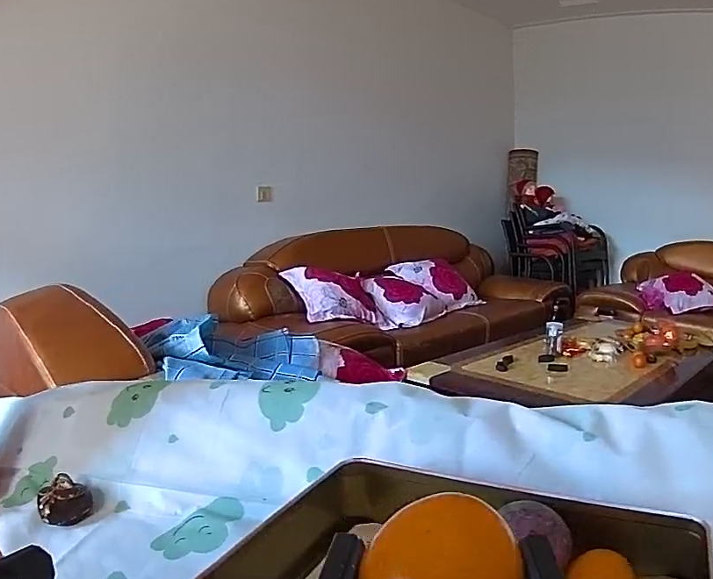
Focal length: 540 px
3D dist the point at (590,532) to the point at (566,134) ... 4.58 m.
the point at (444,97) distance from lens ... 3.98 m.
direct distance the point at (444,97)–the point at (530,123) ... 0.98 m.
